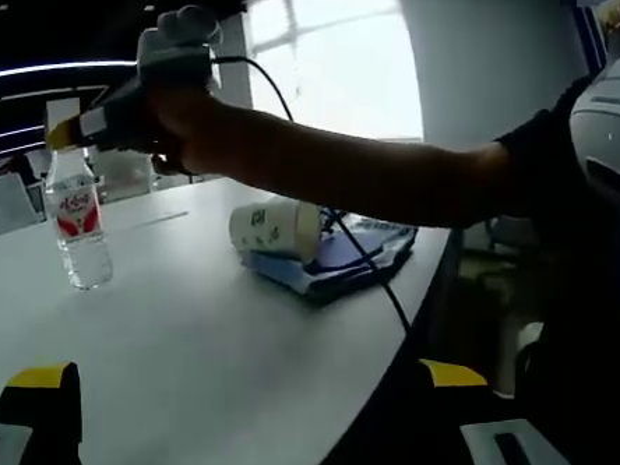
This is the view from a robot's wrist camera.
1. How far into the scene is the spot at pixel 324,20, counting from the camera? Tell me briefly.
That's 230.9cm.
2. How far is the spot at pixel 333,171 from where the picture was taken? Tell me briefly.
About 20.8cm from the camera.
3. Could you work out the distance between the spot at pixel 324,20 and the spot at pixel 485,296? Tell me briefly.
Roughly 266.9cm.
